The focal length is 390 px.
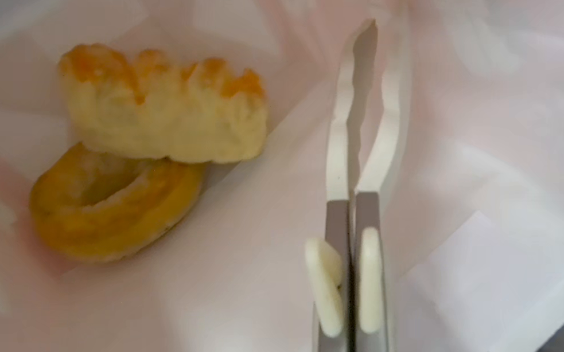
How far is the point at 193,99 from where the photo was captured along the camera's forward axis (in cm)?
25.3

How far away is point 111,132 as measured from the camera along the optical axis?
25.7cm

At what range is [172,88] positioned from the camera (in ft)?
0.83

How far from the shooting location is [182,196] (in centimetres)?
26.3

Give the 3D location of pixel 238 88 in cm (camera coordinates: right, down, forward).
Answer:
(-2.4, -4.7, 25.6)

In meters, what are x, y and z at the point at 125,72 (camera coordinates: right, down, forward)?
(-0.085, -0.052, 0.255)

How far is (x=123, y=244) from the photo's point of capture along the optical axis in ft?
0.84

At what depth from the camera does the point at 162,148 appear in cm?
26.0

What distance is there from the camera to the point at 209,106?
25.4 cm

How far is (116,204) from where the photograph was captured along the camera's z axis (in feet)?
0.85

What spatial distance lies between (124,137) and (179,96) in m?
0.04

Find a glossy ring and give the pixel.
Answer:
(109, 207)

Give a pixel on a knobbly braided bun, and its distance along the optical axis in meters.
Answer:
(170, 105), 0.253 meters
